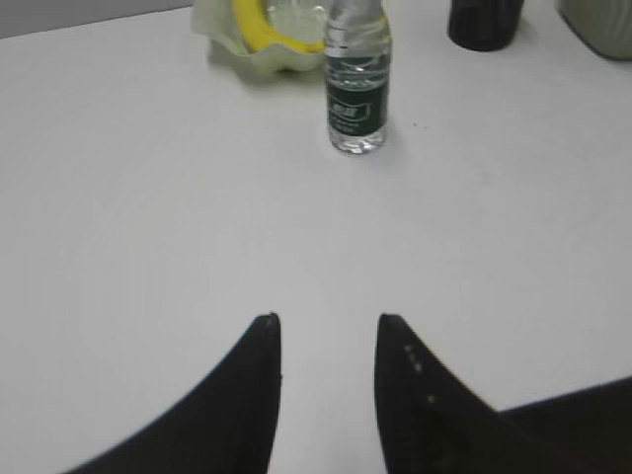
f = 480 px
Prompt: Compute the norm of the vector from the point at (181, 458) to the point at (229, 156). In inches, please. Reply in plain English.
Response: approx 17.0 inches

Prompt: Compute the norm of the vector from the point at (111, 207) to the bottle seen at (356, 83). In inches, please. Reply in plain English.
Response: approx 9.7 inches

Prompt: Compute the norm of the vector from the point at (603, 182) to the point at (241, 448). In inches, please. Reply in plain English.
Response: approx 18.1 inches

